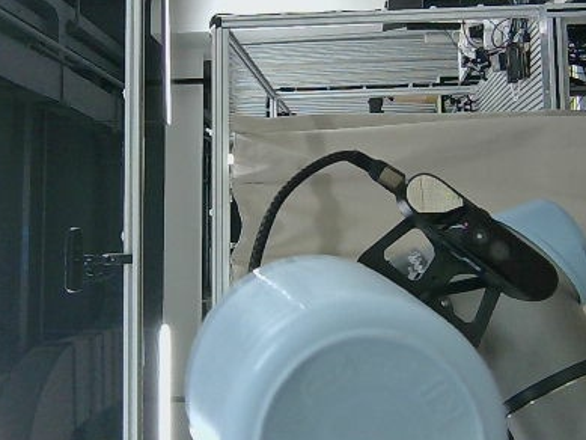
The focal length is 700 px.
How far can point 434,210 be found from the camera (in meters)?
0.386

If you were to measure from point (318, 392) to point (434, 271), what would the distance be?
0.179 meters

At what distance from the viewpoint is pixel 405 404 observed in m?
0.223

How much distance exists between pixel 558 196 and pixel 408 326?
5.736 ft

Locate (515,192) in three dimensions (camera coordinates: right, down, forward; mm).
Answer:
(595, -75, 1851)

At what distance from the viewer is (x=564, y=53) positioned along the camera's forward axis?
1.875 m

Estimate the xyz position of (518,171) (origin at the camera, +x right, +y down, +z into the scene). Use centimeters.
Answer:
(60.2, -13.1, 184.4)

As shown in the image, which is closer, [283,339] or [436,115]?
[283,339]

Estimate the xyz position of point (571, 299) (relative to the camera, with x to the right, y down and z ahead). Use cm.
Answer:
(16.9, 4.8, 42.5)

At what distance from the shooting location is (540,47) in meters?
1.927

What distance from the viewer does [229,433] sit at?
219mm

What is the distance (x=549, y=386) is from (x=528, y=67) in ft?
5.927

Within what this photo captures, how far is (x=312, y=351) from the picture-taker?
0.218 metres

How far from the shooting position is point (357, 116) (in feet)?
6.273

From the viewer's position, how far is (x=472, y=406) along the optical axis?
8.83 inches

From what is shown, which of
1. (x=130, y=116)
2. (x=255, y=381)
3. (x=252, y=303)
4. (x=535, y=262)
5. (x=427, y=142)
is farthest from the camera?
(x=427, y=142)

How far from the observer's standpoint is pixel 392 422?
222mm

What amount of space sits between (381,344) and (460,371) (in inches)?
1.07

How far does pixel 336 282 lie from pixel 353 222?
5.501ft

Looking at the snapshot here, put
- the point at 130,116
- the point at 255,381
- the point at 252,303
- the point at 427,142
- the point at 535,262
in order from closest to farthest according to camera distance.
the point at 255,381 < the point at 252,303 < the point at 535,262 < the point at 130,116 < the point at 427,142

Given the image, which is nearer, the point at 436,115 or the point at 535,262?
the point at 535,262

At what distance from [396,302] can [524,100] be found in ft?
6.646

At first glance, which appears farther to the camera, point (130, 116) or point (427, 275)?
point (130, 116)
